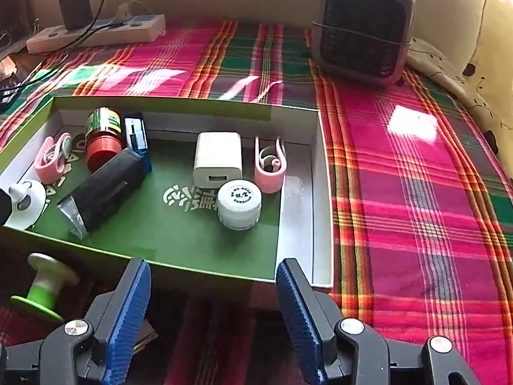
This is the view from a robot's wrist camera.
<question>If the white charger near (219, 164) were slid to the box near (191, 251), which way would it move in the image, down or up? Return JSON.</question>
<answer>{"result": "down"}</answer>
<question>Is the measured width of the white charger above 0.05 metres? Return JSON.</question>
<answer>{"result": false}</answer>
